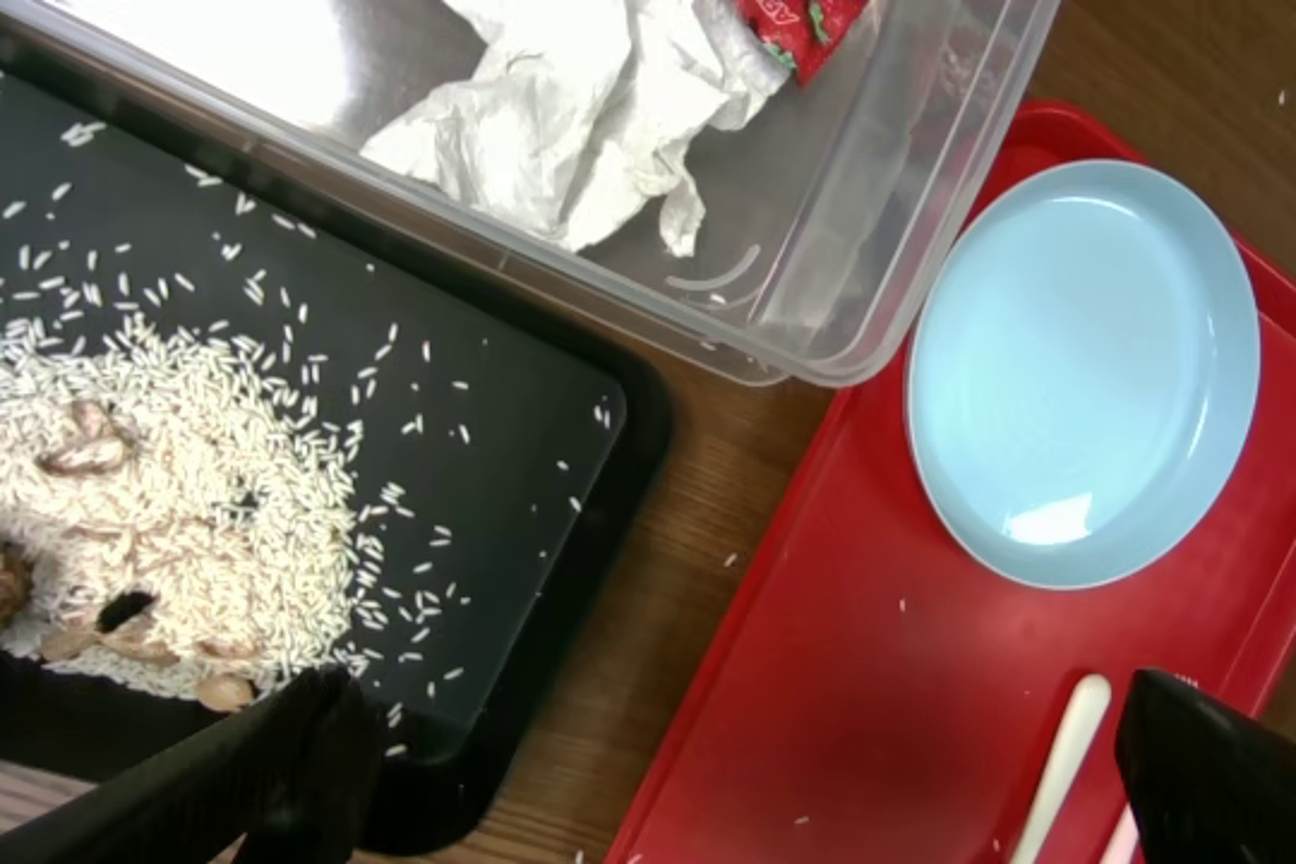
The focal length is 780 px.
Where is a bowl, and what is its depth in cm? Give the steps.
Position in the image: (1086, 351)
Edges: (989, 565), (1180, 183)
Apparent size = sqrt((1180 - 989)^2 + (565 - 183)^2) = 427 px
Real size ≈ 18.6 cm
Depth = focal length * real size / apparent size = 780 * 18.6 / 427 = 34.0 cm
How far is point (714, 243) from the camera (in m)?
0.291
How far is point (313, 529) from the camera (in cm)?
26.7
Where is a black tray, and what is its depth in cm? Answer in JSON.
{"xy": [562, 409], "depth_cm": 28.9}
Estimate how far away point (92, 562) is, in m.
0.245
